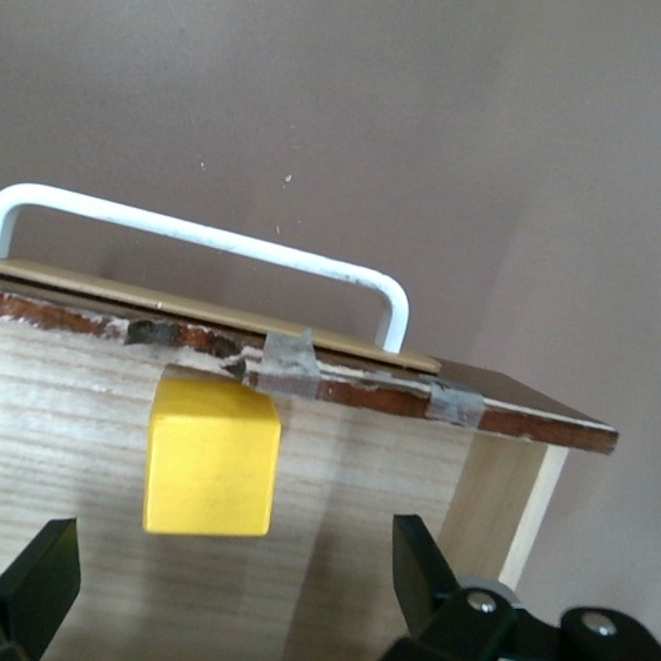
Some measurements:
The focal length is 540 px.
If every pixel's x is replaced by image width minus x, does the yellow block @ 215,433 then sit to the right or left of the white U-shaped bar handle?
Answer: left
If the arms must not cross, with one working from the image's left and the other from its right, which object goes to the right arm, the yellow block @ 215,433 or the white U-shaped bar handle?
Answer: the yellow block
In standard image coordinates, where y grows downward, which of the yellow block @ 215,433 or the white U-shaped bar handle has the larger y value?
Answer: the yellow block
